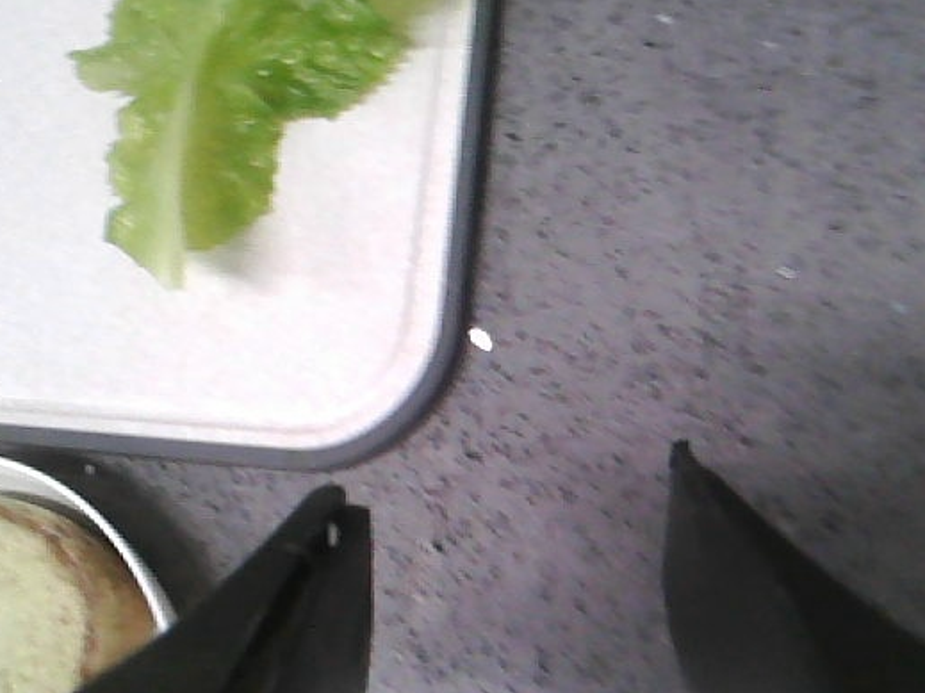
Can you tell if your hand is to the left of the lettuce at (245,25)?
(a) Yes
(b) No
(b) No
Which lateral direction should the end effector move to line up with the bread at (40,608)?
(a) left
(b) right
(a) left
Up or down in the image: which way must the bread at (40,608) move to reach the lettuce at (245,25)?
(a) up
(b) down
(a) up
